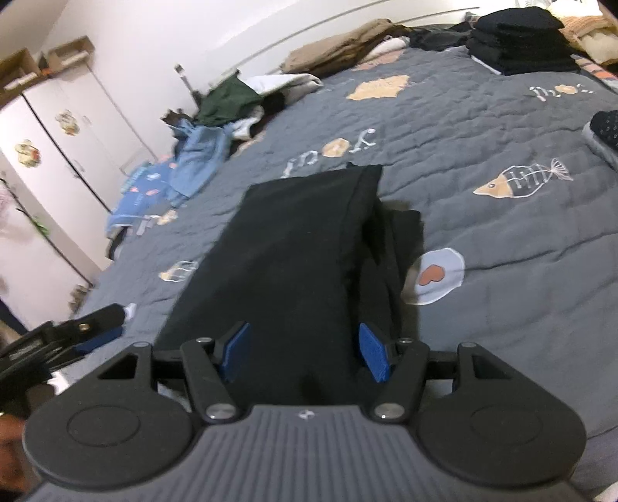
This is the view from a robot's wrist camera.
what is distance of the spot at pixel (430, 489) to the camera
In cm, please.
Around 3.3 centimetres.
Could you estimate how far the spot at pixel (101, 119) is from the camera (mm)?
Around 1797 millimetres.
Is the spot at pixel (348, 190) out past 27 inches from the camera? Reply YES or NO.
NO.
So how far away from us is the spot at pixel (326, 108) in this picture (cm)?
Around 80.8 centimetres.
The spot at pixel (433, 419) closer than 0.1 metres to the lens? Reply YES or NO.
YES.
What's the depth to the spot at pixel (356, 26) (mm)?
Around 1219 millimetres.
